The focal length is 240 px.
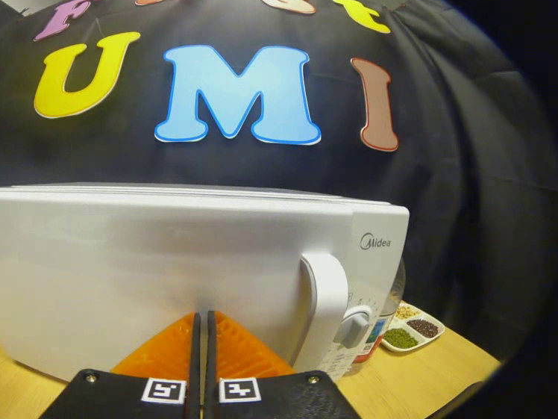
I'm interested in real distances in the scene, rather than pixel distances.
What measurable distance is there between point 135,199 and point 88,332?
0.368 ft

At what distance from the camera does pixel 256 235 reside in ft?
0.414

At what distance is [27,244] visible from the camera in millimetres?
87

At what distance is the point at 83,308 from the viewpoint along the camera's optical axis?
0.102 metres

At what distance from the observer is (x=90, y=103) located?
37.8 cm

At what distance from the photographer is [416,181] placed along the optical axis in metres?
0.608

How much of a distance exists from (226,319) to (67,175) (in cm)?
53.0

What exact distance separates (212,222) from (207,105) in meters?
0.427

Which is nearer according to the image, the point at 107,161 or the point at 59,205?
the point at 59,205

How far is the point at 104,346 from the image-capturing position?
0.108 metres

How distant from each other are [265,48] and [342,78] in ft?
0.665

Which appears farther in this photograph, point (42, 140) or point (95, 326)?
point (42, 140)

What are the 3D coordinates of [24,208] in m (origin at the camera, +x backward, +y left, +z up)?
(-0.084, 0.146, 0.003)

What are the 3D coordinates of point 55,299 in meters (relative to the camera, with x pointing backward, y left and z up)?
(-0.095, 0.136, -0.067)

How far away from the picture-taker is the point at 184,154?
0.447 m

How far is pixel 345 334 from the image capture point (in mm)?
173

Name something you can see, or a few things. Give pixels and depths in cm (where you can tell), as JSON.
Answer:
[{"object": "microwave", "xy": [142, 269], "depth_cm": 11.1}, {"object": "white divided dish", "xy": [415, 328]}, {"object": "clear jar", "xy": [385, 314]}, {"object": "door", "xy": [113, 277], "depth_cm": 10.6}, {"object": "grey knob", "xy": [353, 326], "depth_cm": 17.1}]
